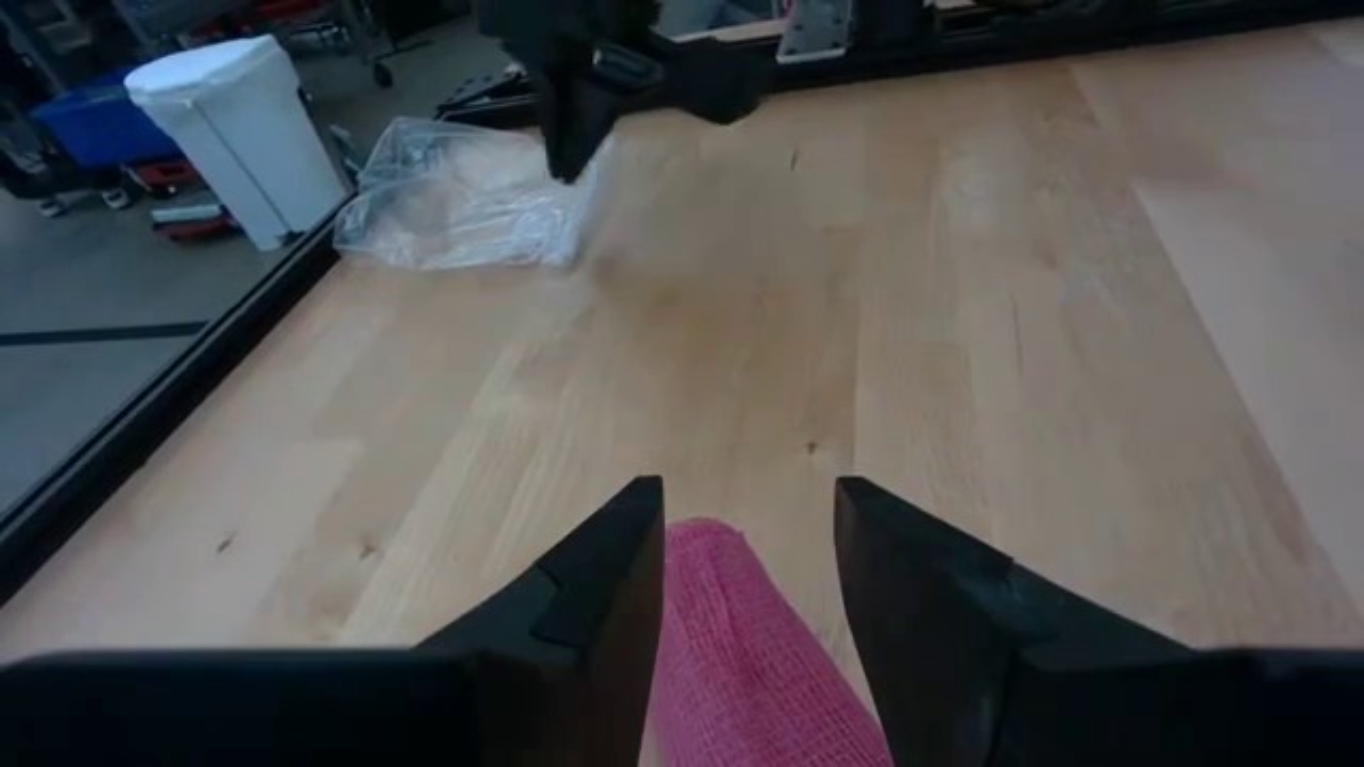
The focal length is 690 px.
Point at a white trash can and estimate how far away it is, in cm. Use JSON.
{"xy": [216, 92], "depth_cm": 201.5}
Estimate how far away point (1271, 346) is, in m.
0.25
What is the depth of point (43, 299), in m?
2.48
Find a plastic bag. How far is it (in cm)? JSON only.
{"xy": [461, 203], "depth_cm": 48.4}
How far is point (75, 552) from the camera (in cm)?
30.1
